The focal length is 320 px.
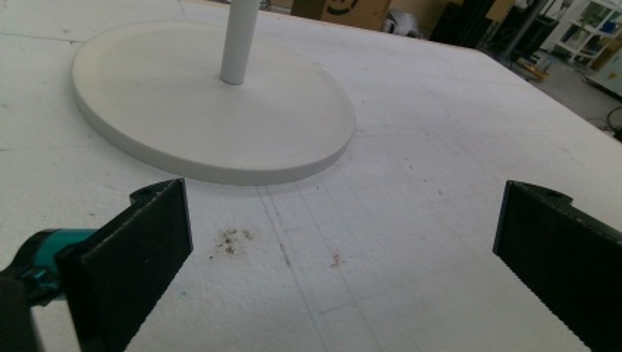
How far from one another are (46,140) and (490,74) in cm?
68.3

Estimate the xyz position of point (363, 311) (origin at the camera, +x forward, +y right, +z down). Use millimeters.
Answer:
(158, 26, 68)

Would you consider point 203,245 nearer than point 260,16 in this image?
Yes

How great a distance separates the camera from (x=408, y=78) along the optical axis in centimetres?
43.9

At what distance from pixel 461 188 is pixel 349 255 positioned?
0.145 meters

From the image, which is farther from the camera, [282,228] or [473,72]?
[473,72]

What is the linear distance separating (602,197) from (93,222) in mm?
470

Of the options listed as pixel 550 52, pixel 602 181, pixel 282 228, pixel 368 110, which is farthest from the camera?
pixel 550 52

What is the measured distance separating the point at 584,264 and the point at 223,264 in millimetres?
135

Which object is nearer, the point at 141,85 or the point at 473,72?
the point at 141,85

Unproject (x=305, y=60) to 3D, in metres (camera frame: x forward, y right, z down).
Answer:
(0.334, -0.006, -0.121)

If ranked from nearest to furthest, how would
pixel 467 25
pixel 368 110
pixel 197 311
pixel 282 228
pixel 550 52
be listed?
pixel 197 311, pixel 282 228, pixel 368 110, pixel 467 25, pixel 550 52

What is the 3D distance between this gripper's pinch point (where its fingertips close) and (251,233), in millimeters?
75

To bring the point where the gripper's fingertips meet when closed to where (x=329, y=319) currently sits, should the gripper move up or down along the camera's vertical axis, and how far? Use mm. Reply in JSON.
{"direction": "down", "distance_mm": 60}

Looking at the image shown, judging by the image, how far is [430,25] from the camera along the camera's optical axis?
104.18 inches

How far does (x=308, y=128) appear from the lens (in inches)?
9.66

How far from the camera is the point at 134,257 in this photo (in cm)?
6.6

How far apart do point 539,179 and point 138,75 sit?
38.6 centimetres

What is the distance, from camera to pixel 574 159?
0.413 m

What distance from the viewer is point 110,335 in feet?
0.197

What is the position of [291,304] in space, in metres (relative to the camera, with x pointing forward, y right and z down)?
(0.149, -0.009, 0.060)

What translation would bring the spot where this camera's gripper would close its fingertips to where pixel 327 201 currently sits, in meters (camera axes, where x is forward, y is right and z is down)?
(0.095, 0.001, 0.009)

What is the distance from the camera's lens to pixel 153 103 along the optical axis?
0.209 metres

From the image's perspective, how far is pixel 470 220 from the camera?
241mm

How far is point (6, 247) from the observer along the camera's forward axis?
12.9 cm

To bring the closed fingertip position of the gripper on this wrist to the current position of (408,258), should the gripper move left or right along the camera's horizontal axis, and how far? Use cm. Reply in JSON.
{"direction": "right", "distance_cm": 5.0}
